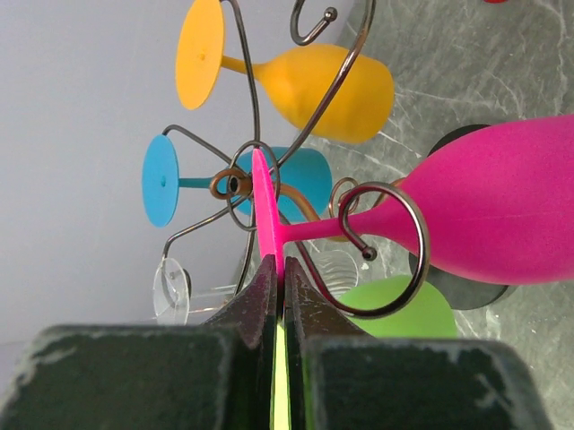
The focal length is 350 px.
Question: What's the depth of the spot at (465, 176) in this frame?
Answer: 14.5 centimetres.

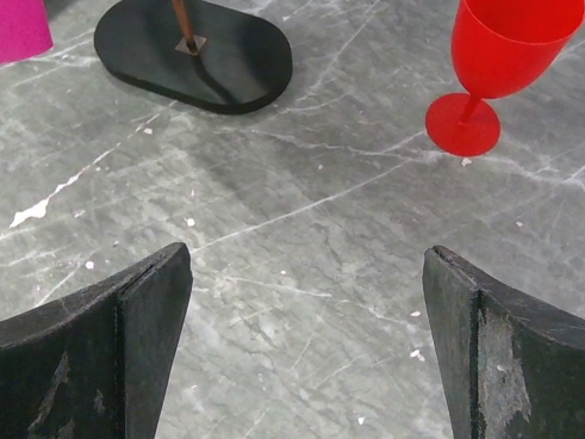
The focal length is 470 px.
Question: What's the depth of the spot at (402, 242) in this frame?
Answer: 41.6 centimetres.

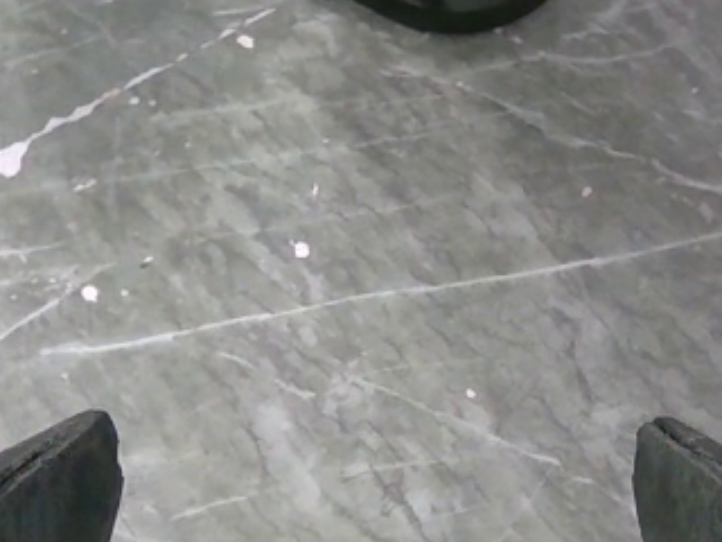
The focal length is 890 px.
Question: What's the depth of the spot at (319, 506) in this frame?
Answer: 35.8 centimetres.

